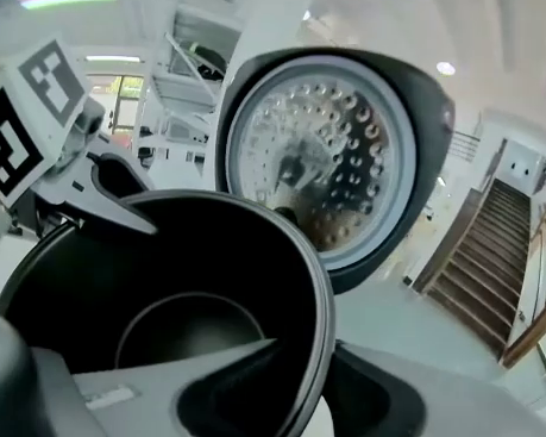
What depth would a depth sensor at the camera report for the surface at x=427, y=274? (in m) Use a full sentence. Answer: Along the camera's viewing axis, the surface at x=427, y=274 is 1.46 m out.
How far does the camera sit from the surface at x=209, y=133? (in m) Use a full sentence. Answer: The surface at x=209, y=133 is at a depth of 1.46 m.
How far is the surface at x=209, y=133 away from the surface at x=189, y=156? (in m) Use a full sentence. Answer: The real-world distance between the surface at x=209, y=133 and the surface at x=189, y=156 is approximately 1.72 m.
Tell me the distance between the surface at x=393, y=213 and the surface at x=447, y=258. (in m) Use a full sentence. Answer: The real-world distance between the surface at x=393, y=213 and the surface at x=447, y=258 is approximately 2.70 m.
